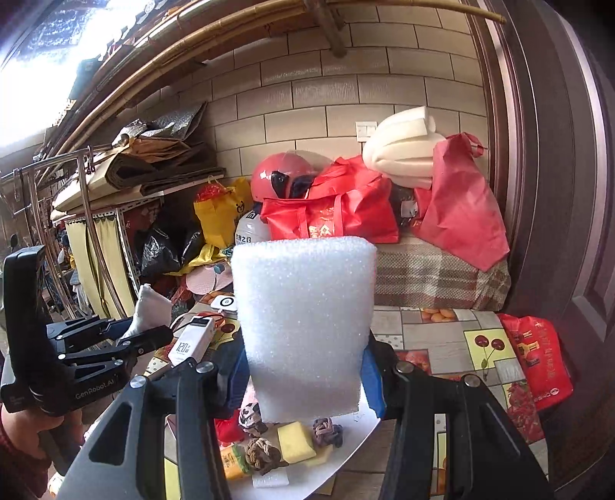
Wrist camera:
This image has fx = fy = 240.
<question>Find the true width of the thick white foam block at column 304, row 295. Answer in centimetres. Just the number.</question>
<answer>4.7</answer>
